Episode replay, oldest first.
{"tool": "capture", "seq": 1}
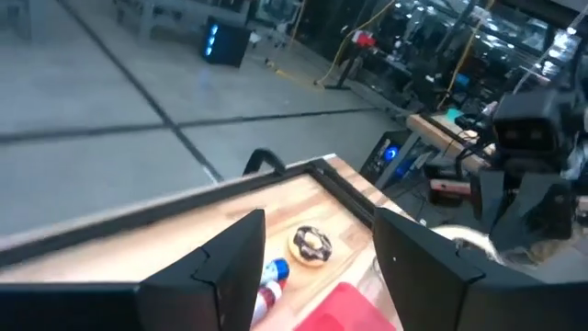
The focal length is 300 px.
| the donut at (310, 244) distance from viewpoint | 21.7 inches |
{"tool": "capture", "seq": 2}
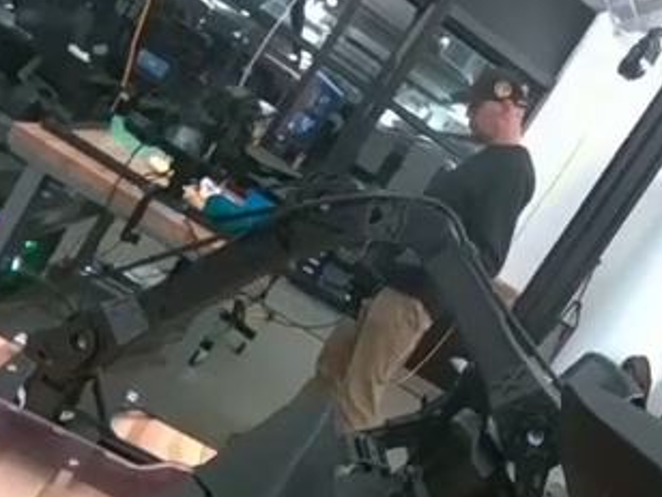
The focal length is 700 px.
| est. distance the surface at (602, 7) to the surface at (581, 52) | 12.5 inches |
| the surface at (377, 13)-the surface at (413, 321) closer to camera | the surface at (413, 321) |
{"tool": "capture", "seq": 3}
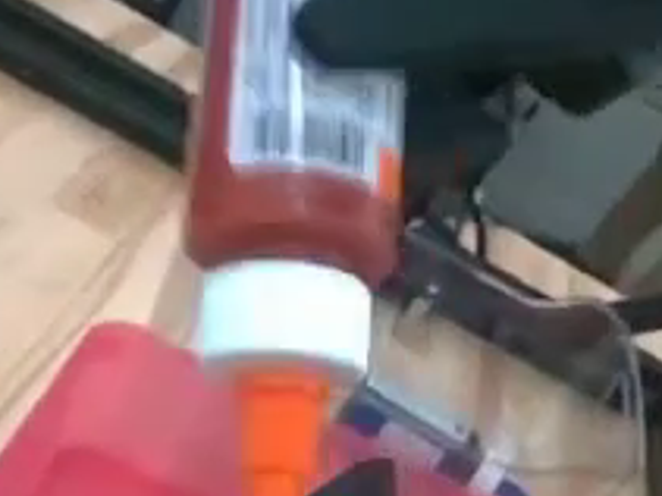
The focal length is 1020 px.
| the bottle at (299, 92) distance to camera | 6.3 inches |
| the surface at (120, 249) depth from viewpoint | 25.0 inches |
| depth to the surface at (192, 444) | 19.2 inches |
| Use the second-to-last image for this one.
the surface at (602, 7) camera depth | 176.3 inches |
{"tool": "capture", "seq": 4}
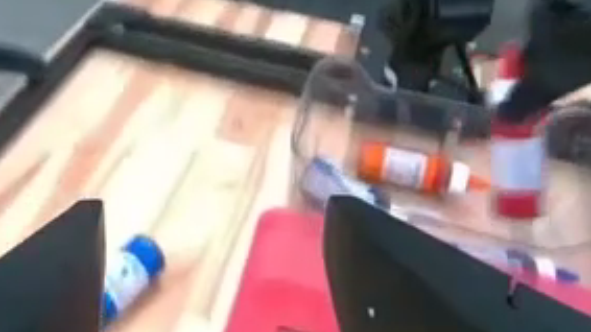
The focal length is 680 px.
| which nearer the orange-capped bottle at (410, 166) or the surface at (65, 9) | the orange-capped bottle at (410, 166) |
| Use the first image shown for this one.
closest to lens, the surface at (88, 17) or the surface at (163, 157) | the surface at (163, 157) |
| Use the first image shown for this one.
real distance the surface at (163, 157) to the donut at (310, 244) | 67.9 inches |
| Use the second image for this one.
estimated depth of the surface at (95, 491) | 27.1 inches |
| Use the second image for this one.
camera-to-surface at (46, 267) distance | 111.5 inches |
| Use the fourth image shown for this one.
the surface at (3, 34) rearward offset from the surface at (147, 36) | 63.9 inches |
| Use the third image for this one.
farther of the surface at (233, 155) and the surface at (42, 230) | the surface at (42, 230) |
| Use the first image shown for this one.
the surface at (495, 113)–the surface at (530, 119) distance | 1.1 inches |
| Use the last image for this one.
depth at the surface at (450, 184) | 26.2 inches |
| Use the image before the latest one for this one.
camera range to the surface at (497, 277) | 30.4 inches |
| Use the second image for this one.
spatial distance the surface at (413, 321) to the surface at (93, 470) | 59.1 inches |
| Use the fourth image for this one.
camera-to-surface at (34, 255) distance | 3.1 inches |
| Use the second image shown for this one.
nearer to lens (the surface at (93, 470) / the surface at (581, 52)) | the surface at (93, 470) |
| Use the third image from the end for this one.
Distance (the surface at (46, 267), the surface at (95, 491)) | 91.4 inches |
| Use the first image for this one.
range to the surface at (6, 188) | 53.7 inches |
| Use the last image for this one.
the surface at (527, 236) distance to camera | 25.7 inches |
